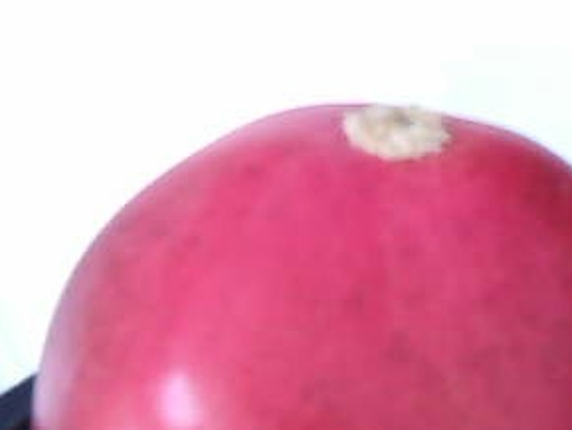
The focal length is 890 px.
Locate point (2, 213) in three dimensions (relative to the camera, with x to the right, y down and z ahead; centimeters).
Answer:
(-6.5, -0.1, 21.3)

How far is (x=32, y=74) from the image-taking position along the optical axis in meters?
0.208

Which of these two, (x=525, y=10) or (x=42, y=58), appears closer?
(x=525, y=10)

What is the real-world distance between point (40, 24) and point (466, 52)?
9.6cm

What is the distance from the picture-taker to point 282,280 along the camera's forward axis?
0.080 metres

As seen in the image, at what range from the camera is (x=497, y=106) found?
0.591 feet

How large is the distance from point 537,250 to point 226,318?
2.9 centimetres

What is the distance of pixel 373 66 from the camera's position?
18.8cm

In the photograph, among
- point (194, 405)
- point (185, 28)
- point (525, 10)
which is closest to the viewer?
point (194, 405)

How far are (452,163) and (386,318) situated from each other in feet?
0.064

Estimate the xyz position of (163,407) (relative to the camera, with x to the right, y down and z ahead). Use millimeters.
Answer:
(-10, 16, 78)

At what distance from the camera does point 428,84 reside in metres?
0.184

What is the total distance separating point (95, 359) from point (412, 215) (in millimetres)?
32

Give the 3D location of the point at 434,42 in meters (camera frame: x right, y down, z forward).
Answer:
(0.031, -0.036, 0.183)

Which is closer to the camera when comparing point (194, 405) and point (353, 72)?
point (194, 405)

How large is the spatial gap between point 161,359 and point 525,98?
120 millimetres

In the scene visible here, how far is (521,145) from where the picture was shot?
0.314 feet

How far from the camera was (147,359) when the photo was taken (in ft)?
0.266

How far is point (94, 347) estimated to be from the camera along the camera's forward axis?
8.6 centimetres

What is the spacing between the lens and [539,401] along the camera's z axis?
7.5 cm

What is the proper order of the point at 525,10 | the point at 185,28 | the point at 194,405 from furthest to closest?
the point at 185,28
the point at 525,10
the point at 194,405

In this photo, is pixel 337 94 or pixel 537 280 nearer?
pixel 537 280
